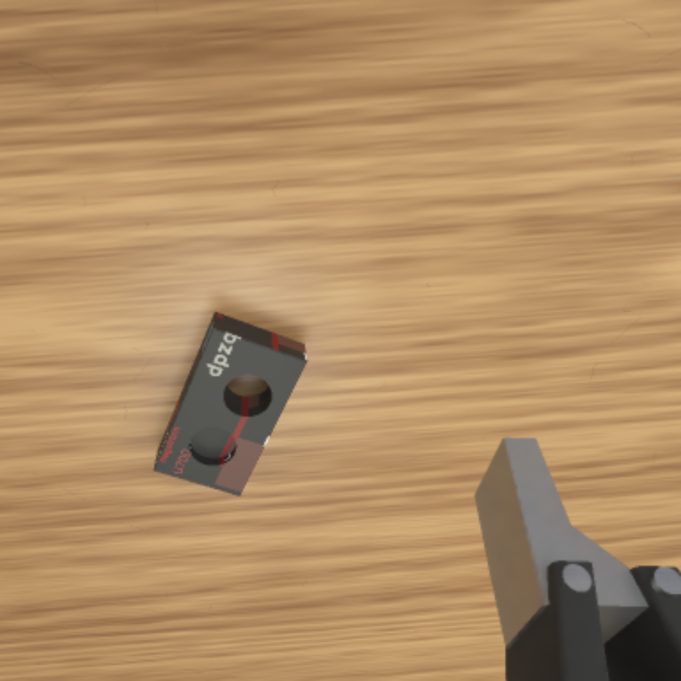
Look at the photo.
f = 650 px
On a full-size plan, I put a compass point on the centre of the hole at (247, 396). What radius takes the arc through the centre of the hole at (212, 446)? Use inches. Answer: 1.0
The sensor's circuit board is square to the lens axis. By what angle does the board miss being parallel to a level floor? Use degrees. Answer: 28
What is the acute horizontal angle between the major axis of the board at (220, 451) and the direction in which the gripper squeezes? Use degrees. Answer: 69
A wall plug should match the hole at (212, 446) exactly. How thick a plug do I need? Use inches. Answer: 0.7
